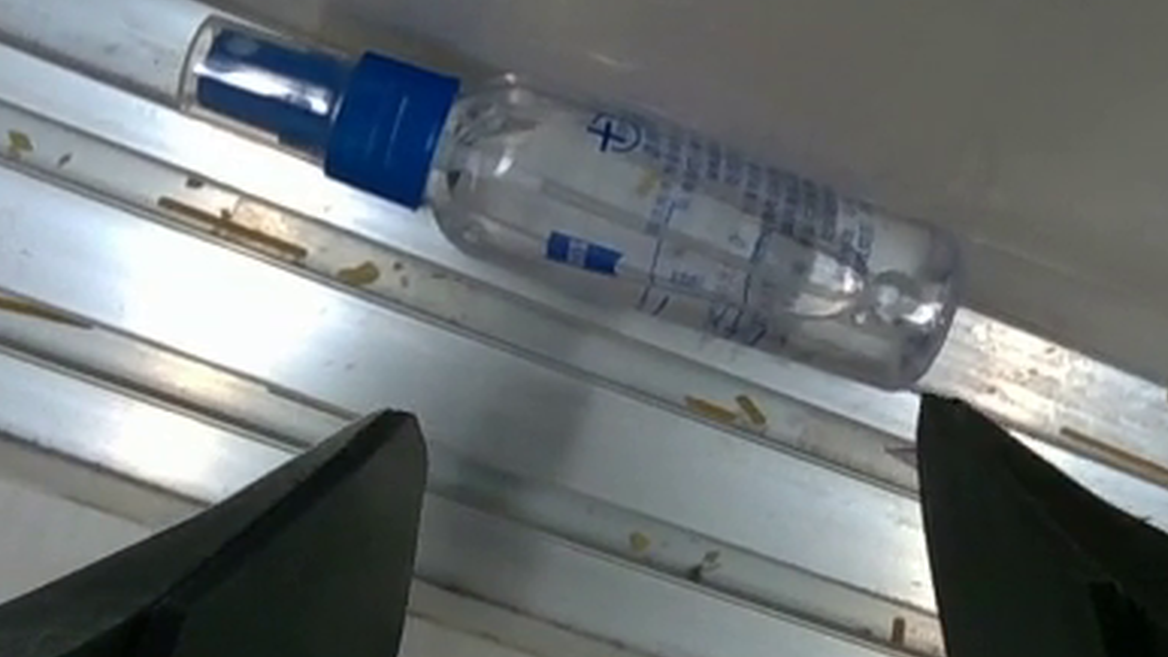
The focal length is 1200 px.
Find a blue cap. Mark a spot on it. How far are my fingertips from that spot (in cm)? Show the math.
Where the fingertips would meet: pixel (669, 430), depth ~ 14.9 cm
Blue cap: pixel (385, 131), depth ~ 18.7 cm
Ahead = object depth - fingertip depth = 18.7 - 14.9 = 3.8 cm
Right of the fingertips ~ -4.6 cm
Down from the fingertips ~ -4.2 cm
Distance = sqrt(ahead**2 + right**2 + down**2) = sqrt(3.8**2 + (-4.6)**2 + (-4.2)**2) = 7.3 cm
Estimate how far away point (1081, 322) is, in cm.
22.2
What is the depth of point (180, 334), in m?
0.20
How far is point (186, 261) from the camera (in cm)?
20.3
